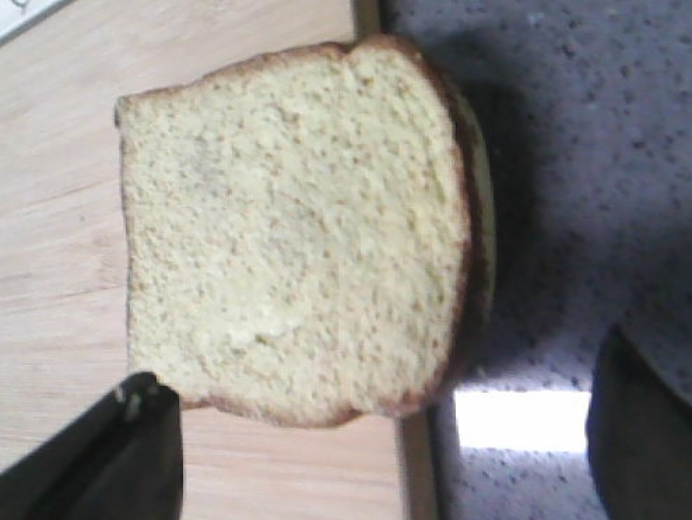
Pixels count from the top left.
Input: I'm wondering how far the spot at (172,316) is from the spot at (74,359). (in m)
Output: 0.094 m
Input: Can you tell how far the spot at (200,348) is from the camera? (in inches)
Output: 9.1 in
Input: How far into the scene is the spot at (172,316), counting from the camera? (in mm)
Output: 241 mm
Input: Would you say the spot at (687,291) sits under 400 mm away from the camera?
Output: Yes
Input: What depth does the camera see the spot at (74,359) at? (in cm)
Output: 31.0 cm
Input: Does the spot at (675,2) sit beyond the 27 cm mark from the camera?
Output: No
